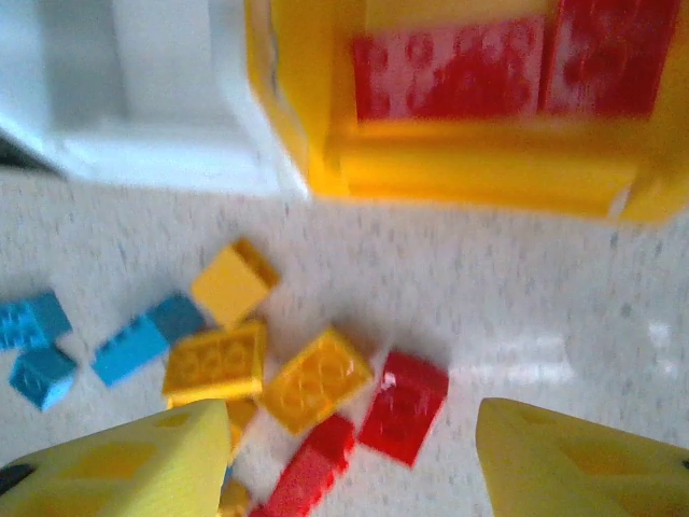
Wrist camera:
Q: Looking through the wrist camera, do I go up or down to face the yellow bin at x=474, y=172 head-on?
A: up
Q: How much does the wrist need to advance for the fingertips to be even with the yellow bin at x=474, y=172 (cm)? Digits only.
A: 6.6
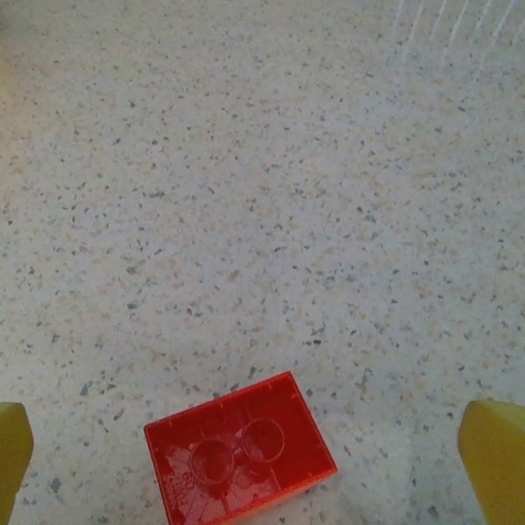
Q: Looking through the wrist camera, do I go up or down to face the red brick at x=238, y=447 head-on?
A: down
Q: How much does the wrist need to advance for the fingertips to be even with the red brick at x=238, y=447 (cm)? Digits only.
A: 2.1
